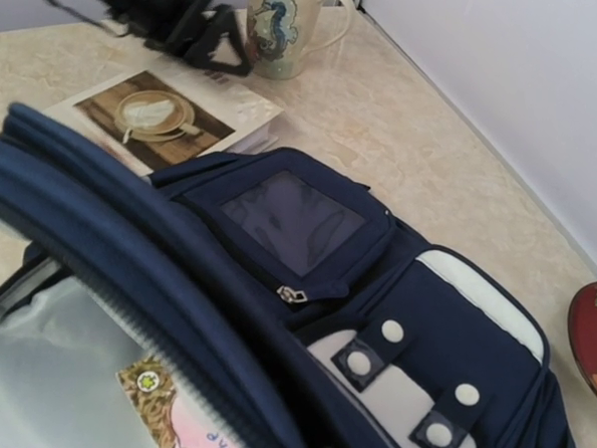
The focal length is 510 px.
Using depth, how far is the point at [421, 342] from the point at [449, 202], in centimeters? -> About 25.4 centimeters.
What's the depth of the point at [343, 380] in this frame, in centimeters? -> About 27.2 centimeters.
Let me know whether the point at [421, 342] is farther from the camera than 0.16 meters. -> Yes.
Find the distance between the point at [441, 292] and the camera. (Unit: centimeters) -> About 33.7 centimeters.
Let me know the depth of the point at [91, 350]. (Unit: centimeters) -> About 30.0 centimeters.
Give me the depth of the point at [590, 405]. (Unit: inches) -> About 15.5 inches.
